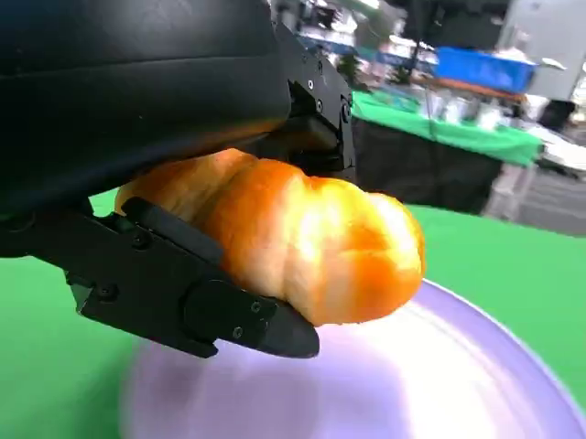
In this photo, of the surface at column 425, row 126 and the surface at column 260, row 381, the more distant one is the surface at column 425, row 126.
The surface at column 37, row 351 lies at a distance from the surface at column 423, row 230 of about 35 cm.
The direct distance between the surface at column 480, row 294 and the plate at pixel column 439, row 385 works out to 13 cm.
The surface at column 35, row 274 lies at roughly 21 cm from the camera.
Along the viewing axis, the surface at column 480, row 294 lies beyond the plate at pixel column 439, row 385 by 11 cm.
